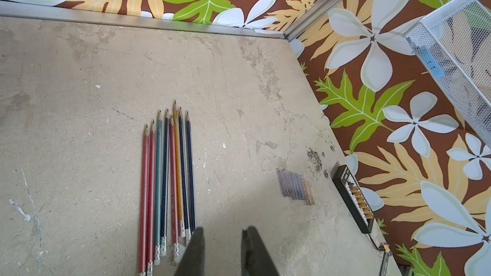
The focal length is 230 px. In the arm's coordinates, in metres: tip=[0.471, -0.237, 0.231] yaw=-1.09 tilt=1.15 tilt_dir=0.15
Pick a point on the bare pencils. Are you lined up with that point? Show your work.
Bare pencils: at (167, 189)
Going straight down, the gripper lands at: (108, 258)
Error right in the image: about 0.054 m
Error up in the image: about 0.075 m
Image right, in the arm's axes = (cos(yaw), sin(yaw)) = (cos(-1.09), sin(-1.09)) = (0.462, -0.887)
Image up, in the arm's axes = (-sin(yaw), cos(yaw)) = (0.887, 0.462)
Move = error right * image right + error up * image up = 0.054 * (0.462, -0.887) + 0.075 * (0.887, 0.462) = (0.091, -0.013) m
New position = tip + move = (0.471, -0.237) + (0.091, -0.013) = (0.562, -0.250) m
Length of the move = sqrt(0.091^2 + (-0.013)^2) = 0.092 m
Lined up (within 0.02 m)? 0.092 >= 0.02, so no
